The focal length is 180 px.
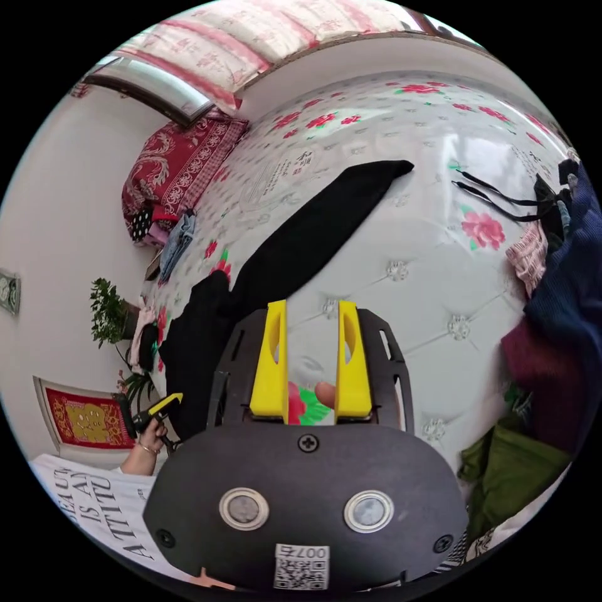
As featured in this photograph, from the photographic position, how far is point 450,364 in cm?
17.5

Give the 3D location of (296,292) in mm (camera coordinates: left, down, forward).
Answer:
(5, -23, 338)

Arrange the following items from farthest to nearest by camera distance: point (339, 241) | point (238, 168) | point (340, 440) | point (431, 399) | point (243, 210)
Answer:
1. point (238, 168)
2. point (243, 210)
3. point (339, 241)
4. point (431, 399)
5. point (340, 440)

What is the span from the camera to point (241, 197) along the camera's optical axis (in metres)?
0.609

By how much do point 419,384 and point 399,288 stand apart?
142 millimetres

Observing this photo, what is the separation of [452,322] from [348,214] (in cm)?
26.2

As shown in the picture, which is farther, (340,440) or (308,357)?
(308,357)

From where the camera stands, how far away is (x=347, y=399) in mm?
62

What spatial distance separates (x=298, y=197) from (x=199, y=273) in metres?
0.461

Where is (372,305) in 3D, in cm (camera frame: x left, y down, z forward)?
(-11.2, 0.1, 25.6)

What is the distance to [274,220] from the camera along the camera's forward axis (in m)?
0.443

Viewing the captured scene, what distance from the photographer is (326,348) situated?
0.907 feet

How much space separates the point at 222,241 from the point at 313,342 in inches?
19.63

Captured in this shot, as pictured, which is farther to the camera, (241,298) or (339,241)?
(241,298)

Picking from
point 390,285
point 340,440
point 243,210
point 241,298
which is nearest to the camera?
point 340,440

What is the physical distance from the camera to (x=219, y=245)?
577mm

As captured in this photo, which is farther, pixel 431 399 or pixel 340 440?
pixel 431 399

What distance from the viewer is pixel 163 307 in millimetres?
776

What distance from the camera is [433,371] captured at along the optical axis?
186mm

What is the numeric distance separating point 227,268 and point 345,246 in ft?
1.165

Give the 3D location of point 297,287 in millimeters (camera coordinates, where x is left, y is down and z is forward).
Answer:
(3, -33, 335)

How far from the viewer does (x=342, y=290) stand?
0.289 metres

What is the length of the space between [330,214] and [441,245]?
0.725ft
